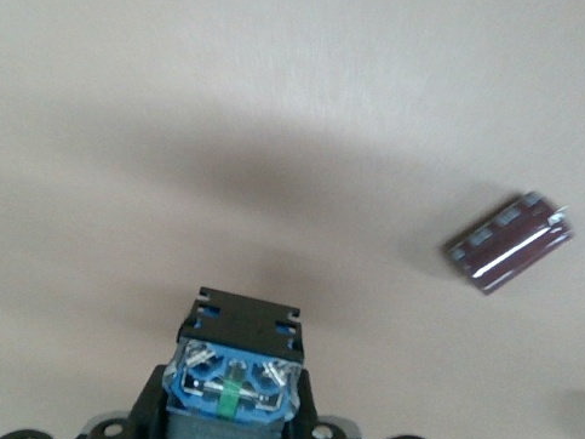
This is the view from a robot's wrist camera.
Which one is closer to the lens, the blue relay at pixel (234, 381) or the spot at (188, 138), in this image? -> The blue relay at pixel (234, 381)
Less than 50 centimeters between the lens and the spot at (316, 22)? True or false? -> True
From the camera's point of view, is the spot at (400, 323) or the spot at (202, 297) farther away? -> The spot at (400, 323)
How far back from the lens is the spot at (131, 238)? A rough figure will do. -> 26 centimeters
The spot at (338, 96) — depth? A rough figure will do. -> 24 centimeters
What's the depth to the spot at (189, 301)? A rough figure will do. -> 27 centimeters
how far is it the spot at (316, 22) to the blue relay at pixel (234, 381)
A rough figure will do. -> 18 centimeters
